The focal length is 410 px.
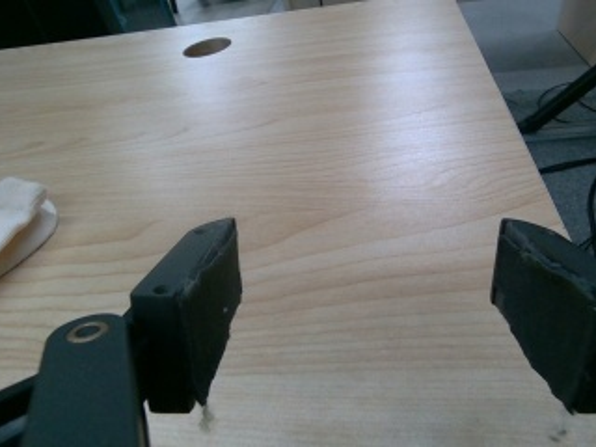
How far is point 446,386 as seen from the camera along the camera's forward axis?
0.424ft

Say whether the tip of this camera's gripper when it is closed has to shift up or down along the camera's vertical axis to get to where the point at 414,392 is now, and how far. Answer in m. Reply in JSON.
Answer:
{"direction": "down", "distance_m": 0.049}

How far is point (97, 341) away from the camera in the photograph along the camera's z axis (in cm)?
6.7

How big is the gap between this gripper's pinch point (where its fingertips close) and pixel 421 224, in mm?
82

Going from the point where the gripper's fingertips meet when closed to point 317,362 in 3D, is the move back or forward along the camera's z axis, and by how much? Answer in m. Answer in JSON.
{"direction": "forward", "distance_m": 0.034}

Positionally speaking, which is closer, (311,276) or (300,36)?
(311,276)

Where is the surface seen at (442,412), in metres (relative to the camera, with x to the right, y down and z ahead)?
(0.045, 0.060, 0.123)

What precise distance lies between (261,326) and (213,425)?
38mm

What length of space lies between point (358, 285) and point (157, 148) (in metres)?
0.19

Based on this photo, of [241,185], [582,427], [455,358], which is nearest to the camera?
[582,427]

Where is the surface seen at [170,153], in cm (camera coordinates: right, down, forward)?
(-8.3, -4.6, 27.6)

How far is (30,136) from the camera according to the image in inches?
13.29

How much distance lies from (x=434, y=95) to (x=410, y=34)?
0.12 metres

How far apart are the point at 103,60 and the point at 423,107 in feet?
1.18

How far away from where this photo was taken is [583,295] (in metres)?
0.06

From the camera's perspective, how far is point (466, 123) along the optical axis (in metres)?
0.23

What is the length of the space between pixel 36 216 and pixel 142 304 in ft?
0.69

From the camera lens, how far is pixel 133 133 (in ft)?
1.01

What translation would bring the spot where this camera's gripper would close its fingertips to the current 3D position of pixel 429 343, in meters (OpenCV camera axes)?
(0.028, 0.037, 0.030)

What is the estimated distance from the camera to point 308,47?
1.218 ft

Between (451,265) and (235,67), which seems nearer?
(451,265)

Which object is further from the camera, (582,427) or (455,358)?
(455,358)

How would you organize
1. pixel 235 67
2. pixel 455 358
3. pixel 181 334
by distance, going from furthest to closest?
pixel 235 67 > pixel 455 358 > pixel 181 334

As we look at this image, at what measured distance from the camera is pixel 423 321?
148 millimetres

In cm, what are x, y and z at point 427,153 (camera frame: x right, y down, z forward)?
(7.2, -3.9, 22.0)

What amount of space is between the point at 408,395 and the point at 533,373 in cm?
4.2

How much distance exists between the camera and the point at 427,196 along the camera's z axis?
0.20m
